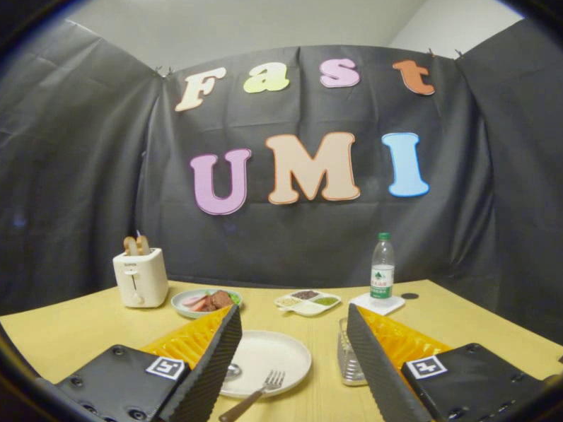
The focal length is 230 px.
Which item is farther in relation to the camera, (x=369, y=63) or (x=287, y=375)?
(x=369, y=63)

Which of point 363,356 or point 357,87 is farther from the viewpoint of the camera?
point 357,87

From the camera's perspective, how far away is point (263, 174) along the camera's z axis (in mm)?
926

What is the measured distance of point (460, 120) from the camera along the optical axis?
725mm

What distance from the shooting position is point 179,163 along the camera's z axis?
0.996 meters

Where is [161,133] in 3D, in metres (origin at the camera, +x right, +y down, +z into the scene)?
(-0.633, -0.472, 1.039)

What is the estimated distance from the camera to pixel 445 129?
77.6cm

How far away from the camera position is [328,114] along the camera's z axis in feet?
2.925

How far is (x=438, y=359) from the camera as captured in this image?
0.054 meters

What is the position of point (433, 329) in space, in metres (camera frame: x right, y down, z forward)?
(0.316, 0.285, 0.346)

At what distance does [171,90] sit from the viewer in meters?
1.060

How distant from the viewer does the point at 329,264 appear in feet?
2.824

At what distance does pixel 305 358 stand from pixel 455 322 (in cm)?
35.2

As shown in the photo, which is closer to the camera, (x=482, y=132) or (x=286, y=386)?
(x=286, y=386)

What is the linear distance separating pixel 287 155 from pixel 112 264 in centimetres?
103.7

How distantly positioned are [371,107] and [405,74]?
338mm

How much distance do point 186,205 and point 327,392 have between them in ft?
3.148

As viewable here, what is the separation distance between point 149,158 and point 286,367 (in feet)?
3.875

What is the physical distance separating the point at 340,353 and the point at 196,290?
20.90 inches

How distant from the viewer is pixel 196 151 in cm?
99.1

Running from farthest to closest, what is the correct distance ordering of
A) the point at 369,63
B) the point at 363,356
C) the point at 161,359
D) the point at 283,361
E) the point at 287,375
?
the point at 369,63
the point at 283,361
the point at 287,375
the point at 363,356
the point at 161,359

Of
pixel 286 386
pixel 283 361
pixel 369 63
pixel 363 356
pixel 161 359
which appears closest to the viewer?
pixel 161 359

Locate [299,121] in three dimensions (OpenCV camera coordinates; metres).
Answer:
(0.070, -0.437, 0.912)
